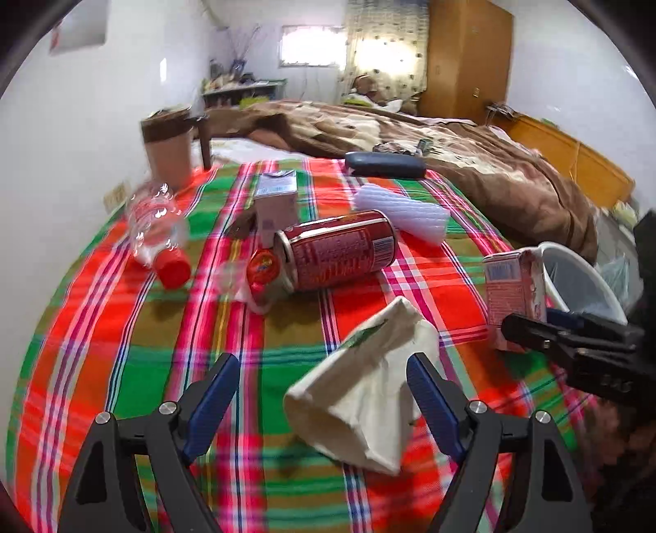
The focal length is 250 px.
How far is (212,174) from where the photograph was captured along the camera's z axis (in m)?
0.366

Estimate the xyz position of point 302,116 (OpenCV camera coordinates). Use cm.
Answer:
(-9.6, -75.2, 92.1)

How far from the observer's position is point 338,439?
4.21 inches

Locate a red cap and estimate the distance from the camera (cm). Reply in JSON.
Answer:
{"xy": [172, 268], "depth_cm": 16.9}

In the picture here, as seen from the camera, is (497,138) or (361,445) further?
(497,138)

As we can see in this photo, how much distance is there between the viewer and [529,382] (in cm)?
13.9

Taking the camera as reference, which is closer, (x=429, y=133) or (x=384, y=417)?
(x=384, y=417)

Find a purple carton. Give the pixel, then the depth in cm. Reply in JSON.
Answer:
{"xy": [275, 205], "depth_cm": 19.8}

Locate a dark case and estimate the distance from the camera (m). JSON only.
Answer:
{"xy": [383, 164], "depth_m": 0.370}

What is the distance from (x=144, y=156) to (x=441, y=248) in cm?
169.0

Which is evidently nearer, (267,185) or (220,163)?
(267,185)

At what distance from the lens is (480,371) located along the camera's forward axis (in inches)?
5.90

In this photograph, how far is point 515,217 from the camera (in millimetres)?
609

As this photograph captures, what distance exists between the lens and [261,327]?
0.556 feet

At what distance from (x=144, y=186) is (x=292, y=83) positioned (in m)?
2.637

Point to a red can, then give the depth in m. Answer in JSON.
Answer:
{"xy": [340, 250], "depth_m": 0.169}

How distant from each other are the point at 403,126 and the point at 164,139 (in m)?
1.336

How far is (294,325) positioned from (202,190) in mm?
276

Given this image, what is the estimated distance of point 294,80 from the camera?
75.66 inches

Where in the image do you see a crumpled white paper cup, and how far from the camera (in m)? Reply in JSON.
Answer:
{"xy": [361, 390], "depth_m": 0.113}

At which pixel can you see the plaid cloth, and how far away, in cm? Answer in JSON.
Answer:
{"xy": [123, 328], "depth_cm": 15.5}

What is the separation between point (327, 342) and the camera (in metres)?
0.164

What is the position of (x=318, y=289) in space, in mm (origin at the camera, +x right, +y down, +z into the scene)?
(-5, 2, 197)
